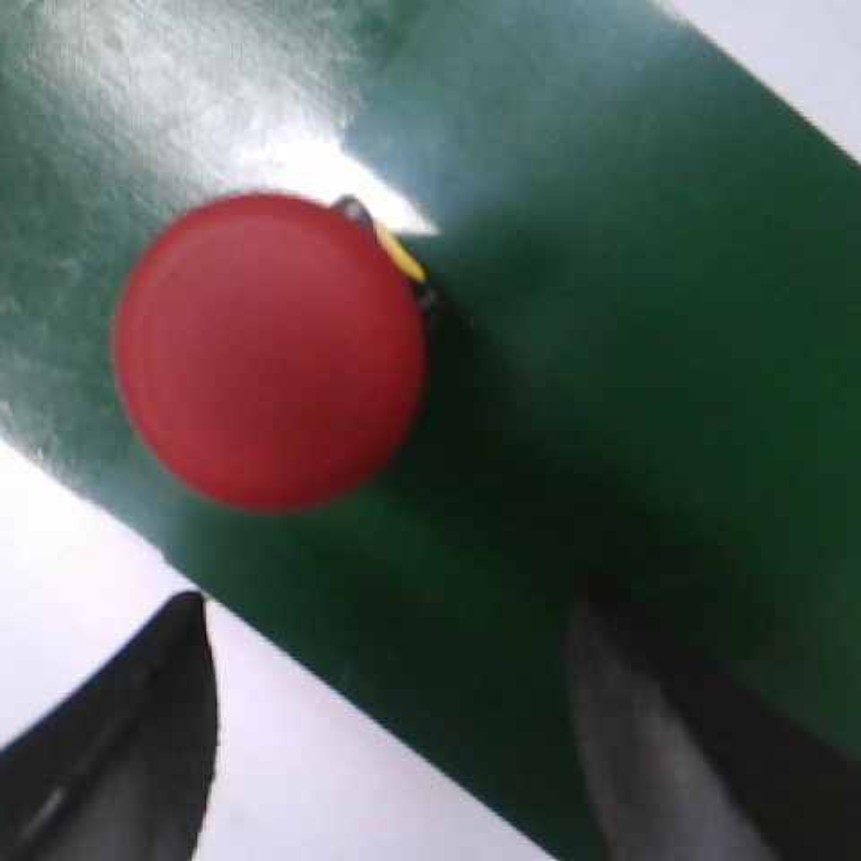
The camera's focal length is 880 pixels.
1. Give me the range from the camera to the red button at (269, 327).
[A] 31.0 cm [B] 17.8 cm [C] 10.2 cm [D] 5.8 cm
C
2. Give me the width of the red button at (269, 327), please.
[A] 8.0 cm [B] 3.7 cm
B
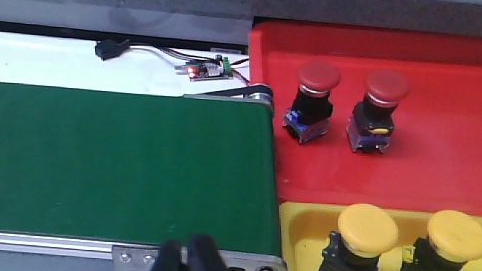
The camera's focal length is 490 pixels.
3. Give me the range from the camera to the red button at (318, 75).
[A] 28.3 cm [B] 42.6 cm [C] 64.1 cm
B
